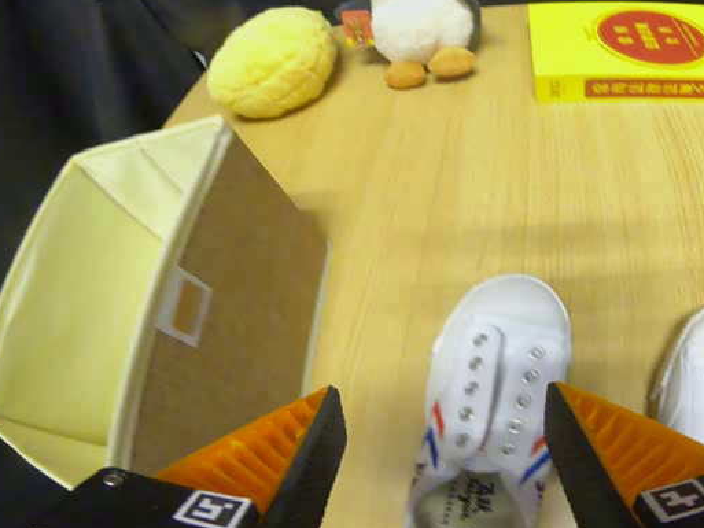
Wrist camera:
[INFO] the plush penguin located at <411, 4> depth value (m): 0.398
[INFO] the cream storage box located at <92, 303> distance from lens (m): 0.353
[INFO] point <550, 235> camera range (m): 0.319
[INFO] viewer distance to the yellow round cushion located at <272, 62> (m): 0.450
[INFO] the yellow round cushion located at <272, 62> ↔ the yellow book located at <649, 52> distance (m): 0.405
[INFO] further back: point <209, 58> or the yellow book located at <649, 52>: point <209, 58>
